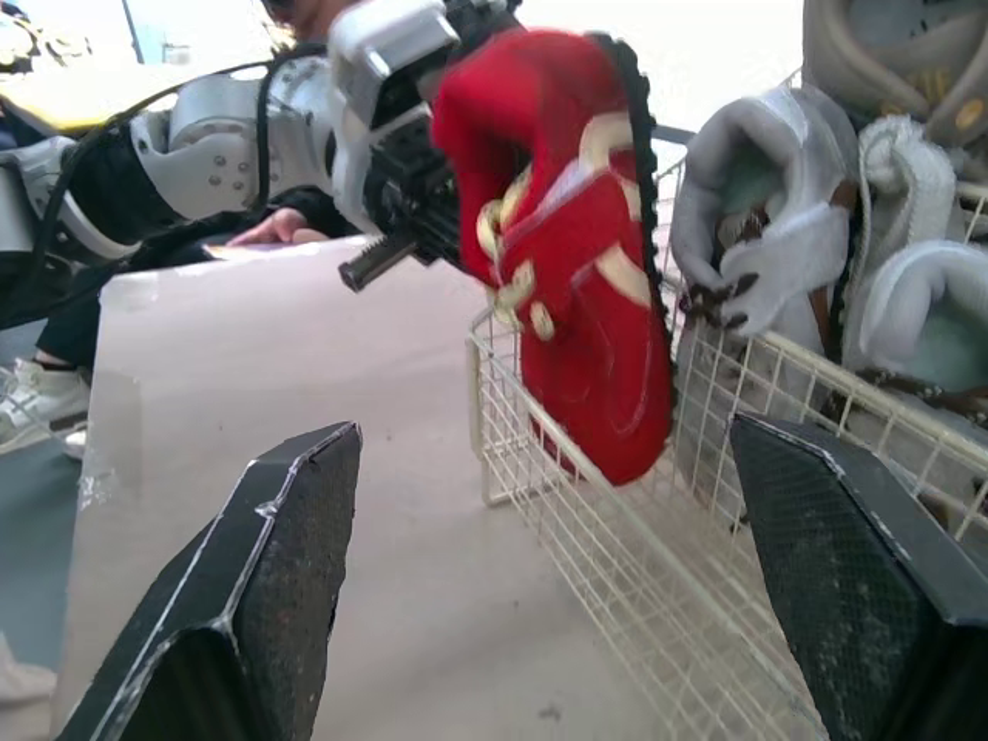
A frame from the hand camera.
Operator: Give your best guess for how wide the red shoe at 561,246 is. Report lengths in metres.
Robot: 0.06m
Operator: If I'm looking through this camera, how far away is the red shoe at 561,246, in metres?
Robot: 0.18m
